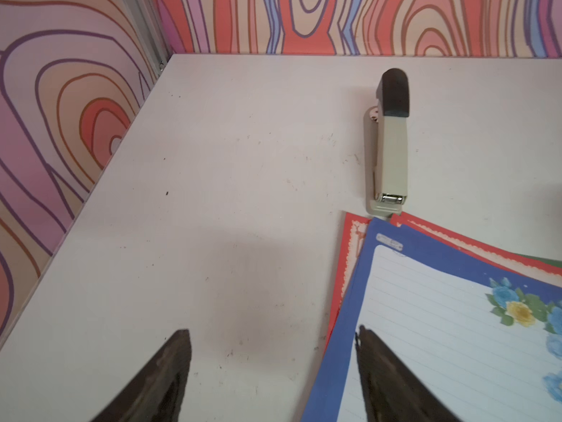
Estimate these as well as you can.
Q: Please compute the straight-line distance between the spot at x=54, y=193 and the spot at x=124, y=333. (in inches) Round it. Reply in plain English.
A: Taking depth into account, the spot at x=54, y=193 and the spot at x=124, y=333 are 8 in apart.
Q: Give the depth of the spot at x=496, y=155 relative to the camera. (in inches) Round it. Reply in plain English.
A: From where the picture was taken, the spot at x=496, y=155 is about 11 in away.
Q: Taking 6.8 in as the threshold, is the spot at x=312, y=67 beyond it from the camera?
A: yes
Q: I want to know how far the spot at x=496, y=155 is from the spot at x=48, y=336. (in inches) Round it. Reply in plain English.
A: The distance of the spot at x=496, y=155 from the spot at x=48, y=336 is about 19 in.
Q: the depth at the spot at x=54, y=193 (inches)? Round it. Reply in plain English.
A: From the lens, the spot at x=54, y=193 is about 11 in away.
